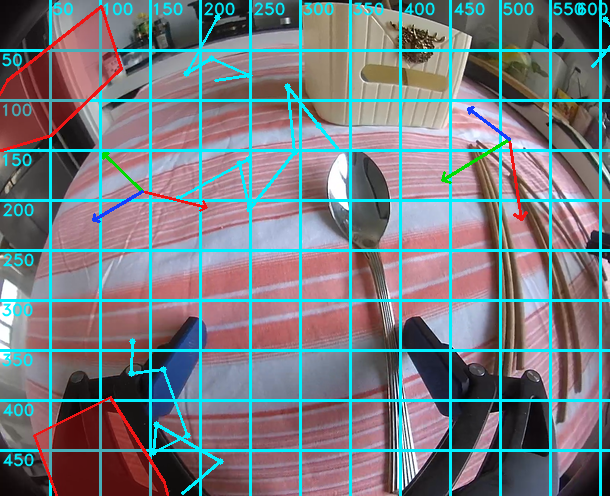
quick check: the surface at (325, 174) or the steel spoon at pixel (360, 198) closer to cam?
steel spoon at pixel (360, 198)

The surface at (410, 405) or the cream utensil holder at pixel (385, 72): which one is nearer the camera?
surface at (410, 405)

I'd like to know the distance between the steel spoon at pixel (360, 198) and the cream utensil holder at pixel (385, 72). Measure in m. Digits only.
0.133

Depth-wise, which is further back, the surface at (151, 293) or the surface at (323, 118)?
surface at (323, 118)

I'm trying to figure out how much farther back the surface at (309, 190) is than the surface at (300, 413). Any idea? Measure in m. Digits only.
0.068

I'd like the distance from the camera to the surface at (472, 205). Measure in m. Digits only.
0.150

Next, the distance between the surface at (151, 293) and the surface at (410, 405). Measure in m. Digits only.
0.155

